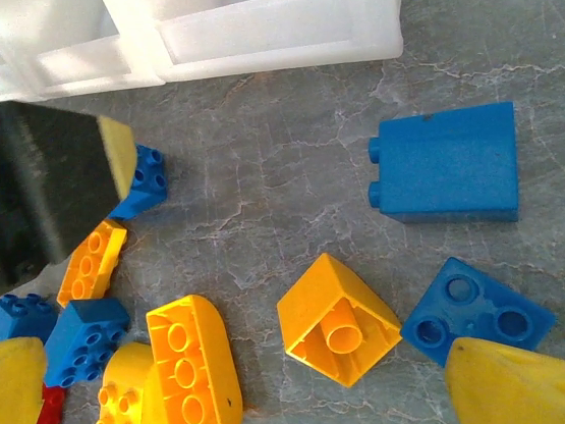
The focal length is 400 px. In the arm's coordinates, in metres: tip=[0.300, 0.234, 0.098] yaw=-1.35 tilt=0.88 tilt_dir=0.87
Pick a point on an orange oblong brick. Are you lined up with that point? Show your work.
Orange oblong brick: pixel (337, 325)
Where the gripper would land if it went straight down: (348, 335)
Gap right in the image ≈ -0.002 m
Gap up in the image ≈ 0.004 m
Image right, in the arm's axes = (cos(yaw), sin(yaw)) = (cos(-1.35), sin(-1.35)) = (0.219, -0.976)
Image up, in the arm's axes = (-sin(yaw), cos(yaw)) = (0.976, 0.219)
Move = gap right × image right + gap up × image up = -0.002 × (0.219, -0.976) + 0.004 × (0.976, 0.219) = (0.003, 0.003) m
Target = tip + move = (0.300, 0.234) + (0.003, 0.003) = (0.303, 0.237) m
Distance to move = √(0.003² + 0.003²) = 0.004 m
Lined up (within 0.02 m)? 0.004 < 0.02, so yes
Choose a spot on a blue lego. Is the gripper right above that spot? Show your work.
Blue lego: pixel (448, 164)
Where the gripper would land if it went straight down: (348, 335)
Gap right in the image ≈ 0.040 m
Gap up in the image ≈ 0.054 m
Image right, in the arm's axes = (cos(yaw), sin(yaw)) = (cos(-1.35), sin(-1.35)) = (0.219, -0.976)
Image up, in the arm's axes = (-sin(yaw), cos(yaw)) = (0.976, 0.219)
Move = gap right × image right + gap up × image up = 0.040 × (0.219, -0.976) + 0.054 × (0.976, 0.219) = (0.061, -0.027) m
Target = tip + move = (0.300, 0.234) + (0.061, -0.027) = (0.361, 0.207) m
Distance to move = √(0.061² + (-0.027)²) = 0.067 m
Lined up (within 0.02 m)? 0.067 ≥ 0.02, so no
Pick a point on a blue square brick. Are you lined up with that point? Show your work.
Blue square brick: pixel (89, 332)
Where the gripper would land if it went straight down: (348, 335)
Gap right in the image ≈ -0.141 m
Gap up in the image ≈ -0.005 m
Image right, in the arm's axes = (cos(yaw), sin(yaw)) = (cos(-1.35), sin(-1.35)) = (0.219, -0.976)
Image up, in the arm's axes = (-sin(yaw), cos(yaw)) = (0.976, 0.219)
Move = gap right × image right + gap up × image up = -0.141 × (0.219, -0.976) + (-0.005) × (0.976, 0.219) = (-0.036, 0.137) m
Target = tip + move = (0.300, 0.234) + (-0.036, 0.137) = (0.264, 0.371) m
Distance to move = √((-0.036)² + 0.137²) = 0.142 m
Lined up (within 0.02 m)? 0.142 ≥ 0.02, so no
